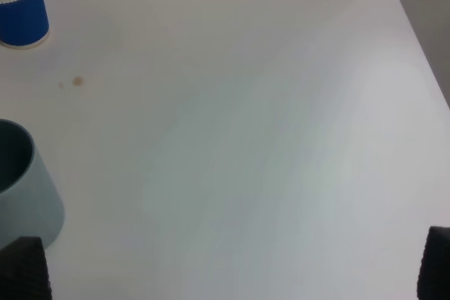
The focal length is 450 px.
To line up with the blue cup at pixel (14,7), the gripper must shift left.
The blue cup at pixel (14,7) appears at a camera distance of 46.3 cm.
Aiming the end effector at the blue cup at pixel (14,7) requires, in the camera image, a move up.
